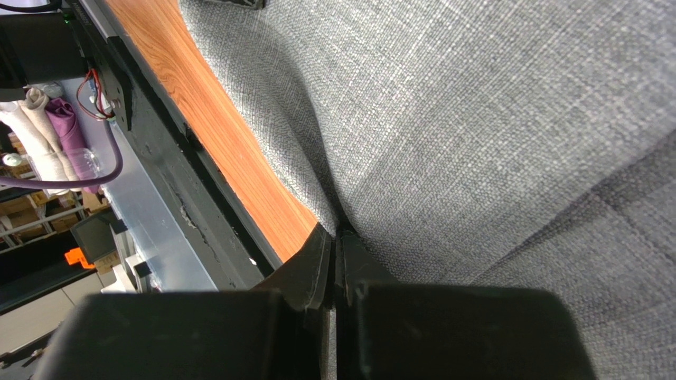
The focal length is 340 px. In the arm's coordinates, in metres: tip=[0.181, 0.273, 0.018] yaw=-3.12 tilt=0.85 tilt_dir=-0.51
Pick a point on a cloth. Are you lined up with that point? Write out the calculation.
Cloth: at (447, 115)
Going straight down, the gripper lands at: (332, 227)
Gap right in the picture ≈ 0.047 m
Gap up in the picture ≈ 0.059 m
Picture right, in the arm's axes = (cos(yaw), sin(yaw)) = (cos(-3.12), sin(-3.12)) = (-1.000, -0.022)
Picture up, in the arm's axes = (-sin(yaw), cos(yaw)) = (0.022, -1.000)
Move = gap right × picture right + gap up × picture up = 0.047 × (-1.000, -0.022) + 0.059 × (0.022, -1.000) = (-0.046, -0.060) m
Target = tip + move = (0.181, 0.273) + (-0.046, -0.060) = (0.135, 0.213) m
Distance to move = √((-0.046)² + (-0.060)²) = 0.076 m
Lined up (within 0.02 m)? 0.076 ≥ 0.02, so no
